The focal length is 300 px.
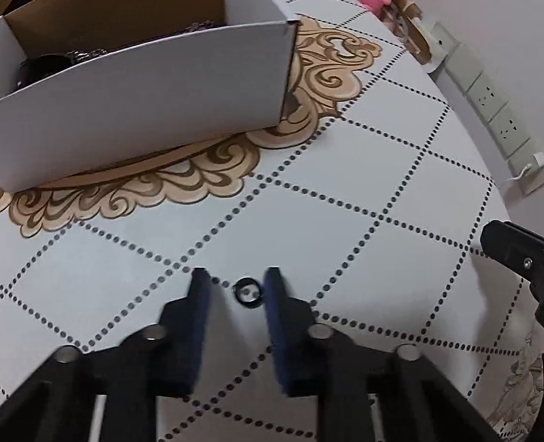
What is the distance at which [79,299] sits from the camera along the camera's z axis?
116 millimetres

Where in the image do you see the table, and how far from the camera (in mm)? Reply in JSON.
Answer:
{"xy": [376, 181], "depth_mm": 155}

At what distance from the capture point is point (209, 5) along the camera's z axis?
0.566 ft

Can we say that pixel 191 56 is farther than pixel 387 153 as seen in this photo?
No

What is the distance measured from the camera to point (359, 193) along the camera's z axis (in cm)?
15.1

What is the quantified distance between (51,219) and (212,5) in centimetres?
18.6

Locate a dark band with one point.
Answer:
[41, 66]

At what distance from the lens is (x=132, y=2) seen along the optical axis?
145 mm

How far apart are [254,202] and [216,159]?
0.03m

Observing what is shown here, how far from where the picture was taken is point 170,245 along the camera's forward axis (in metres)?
0.13

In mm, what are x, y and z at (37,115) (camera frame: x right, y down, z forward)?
(-98, -43, 88)

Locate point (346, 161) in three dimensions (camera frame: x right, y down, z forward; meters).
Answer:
(0.042, -0.032, 0.158)

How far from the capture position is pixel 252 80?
0.12 meters

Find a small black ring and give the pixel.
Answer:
(248, 290)

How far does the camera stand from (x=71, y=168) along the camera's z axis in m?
0.13

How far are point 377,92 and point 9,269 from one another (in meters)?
0.26

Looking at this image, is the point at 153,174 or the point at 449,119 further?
the point at 449,119

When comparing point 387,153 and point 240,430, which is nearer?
point 240,430

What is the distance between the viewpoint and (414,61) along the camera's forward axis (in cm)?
20.3

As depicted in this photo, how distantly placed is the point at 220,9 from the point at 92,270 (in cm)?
20.0
